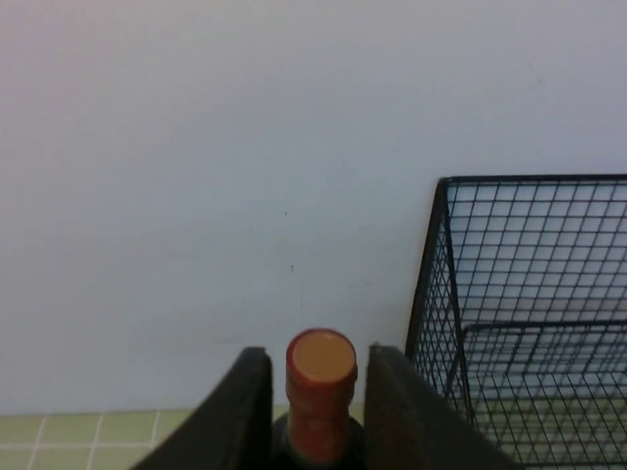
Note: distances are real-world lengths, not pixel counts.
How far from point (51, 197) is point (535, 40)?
29.8cm

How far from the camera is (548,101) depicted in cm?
34.9

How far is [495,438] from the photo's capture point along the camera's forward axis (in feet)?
1.637

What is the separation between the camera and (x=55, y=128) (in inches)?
13.31

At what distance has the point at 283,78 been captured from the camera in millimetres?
329

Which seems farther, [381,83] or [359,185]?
[359,185]

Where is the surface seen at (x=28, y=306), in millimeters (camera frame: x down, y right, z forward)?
(51, -203, 420)

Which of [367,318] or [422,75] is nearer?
[422,75]

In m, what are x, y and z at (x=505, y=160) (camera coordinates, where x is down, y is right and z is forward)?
(-0.047, 0.121, 0.374)

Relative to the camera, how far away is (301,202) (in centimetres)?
38.3

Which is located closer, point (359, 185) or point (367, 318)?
point (359, 185)

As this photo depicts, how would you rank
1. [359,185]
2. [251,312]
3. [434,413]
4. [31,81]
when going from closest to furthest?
[434,413], [31,81], [359,185], [251,312]

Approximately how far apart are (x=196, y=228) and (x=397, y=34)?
0.176m

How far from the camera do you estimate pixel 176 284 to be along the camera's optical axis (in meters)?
0.420

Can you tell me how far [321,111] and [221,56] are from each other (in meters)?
0.064

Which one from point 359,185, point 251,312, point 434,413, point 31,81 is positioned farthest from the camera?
point 251,312

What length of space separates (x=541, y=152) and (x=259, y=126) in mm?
176

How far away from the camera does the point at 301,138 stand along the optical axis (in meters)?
0.354

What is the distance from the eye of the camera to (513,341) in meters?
0.494

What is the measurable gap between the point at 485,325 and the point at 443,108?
0.186 meters

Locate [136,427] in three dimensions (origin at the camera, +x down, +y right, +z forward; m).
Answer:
(0.163, -0.150, 0.496)

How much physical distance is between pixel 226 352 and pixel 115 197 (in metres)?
0.161

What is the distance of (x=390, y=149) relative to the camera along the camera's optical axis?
364 millimetres
